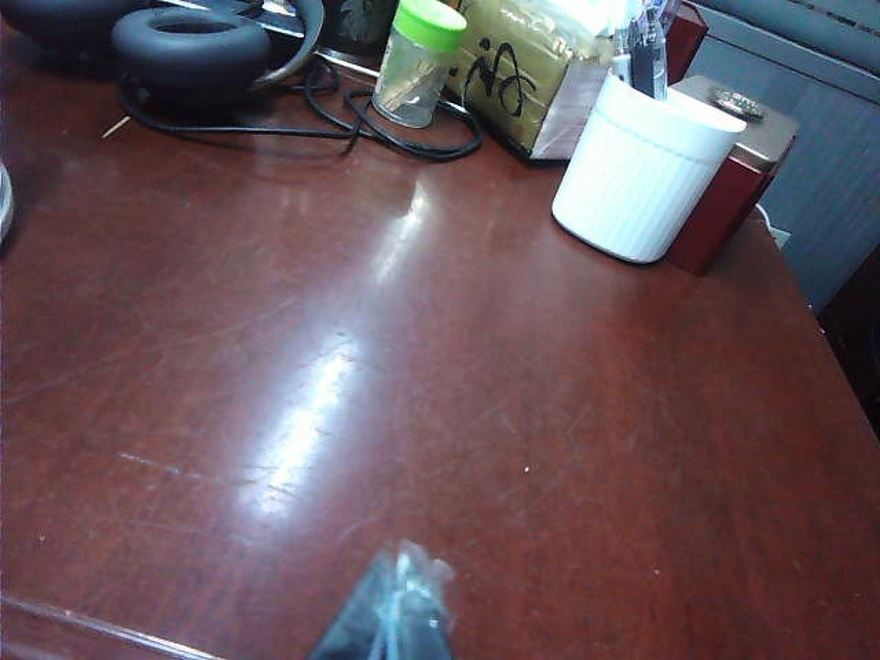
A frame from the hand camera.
1. From where this photo was taken, how far away is the holder at [642, 168]? Answer in meters. No need to be exact.
0.38
2. What's the actual width across the holder at [642, 168]? Answer in meters. No need to be exact.
0.09
